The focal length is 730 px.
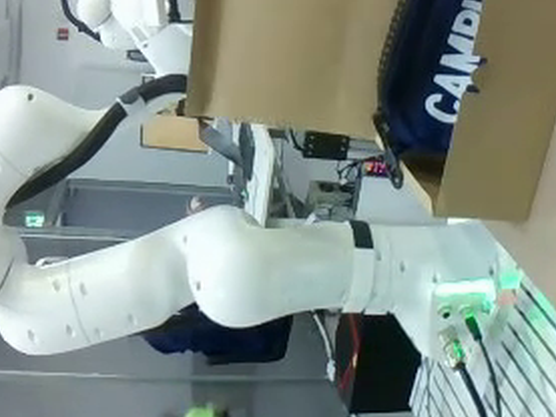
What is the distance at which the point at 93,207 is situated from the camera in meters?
5.338

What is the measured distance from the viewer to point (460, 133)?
0.547 meters

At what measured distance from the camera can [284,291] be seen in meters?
0.830

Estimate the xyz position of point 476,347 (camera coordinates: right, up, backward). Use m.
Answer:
(0.253, -0.180, -0.892)

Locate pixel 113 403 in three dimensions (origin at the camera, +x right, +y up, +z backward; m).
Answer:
(-0.884, -1.013, -3.656)

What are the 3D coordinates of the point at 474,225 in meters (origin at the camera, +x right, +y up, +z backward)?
(0.252, -0.022, -0.903)

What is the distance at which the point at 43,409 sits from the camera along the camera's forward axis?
11.580 ft

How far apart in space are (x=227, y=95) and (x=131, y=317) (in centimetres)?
31.1

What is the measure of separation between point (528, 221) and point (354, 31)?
0.253 m

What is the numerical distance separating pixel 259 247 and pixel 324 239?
0.089 meters

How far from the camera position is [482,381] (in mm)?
892

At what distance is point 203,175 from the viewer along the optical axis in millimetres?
5240

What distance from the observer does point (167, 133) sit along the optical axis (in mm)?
3169

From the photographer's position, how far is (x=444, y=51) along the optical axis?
0.620 m

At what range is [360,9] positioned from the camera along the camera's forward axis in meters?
0.675

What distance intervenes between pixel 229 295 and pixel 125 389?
3.174m

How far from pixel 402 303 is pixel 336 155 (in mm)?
1552
